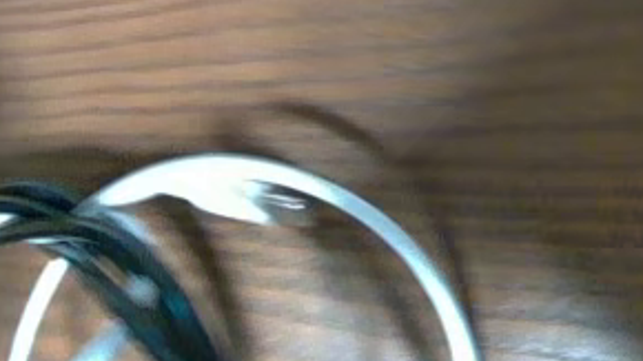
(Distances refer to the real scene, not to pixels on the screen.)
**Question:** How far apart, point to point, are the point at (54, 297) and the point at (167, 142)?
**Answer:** They're about 2.0 inches apart.

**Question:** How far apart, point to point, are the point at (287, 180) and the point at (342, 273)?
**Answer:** They're about 0.8 inches apart.

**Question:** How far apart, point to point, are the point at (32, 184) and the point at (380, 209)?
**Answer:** They're about 3.6 inches apart.

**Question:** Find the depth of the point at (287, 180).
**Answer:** 5.3 inches from the camera.

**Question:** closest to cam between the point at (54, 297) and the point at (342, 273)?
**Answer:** Going with the point at (342, 273).

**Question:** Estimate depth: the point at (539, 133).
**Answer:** It's about 4.3 inches away.

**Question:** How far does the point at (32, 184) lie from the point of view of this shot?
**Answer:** The camera is 6.8 inches from the point at (32, 184).

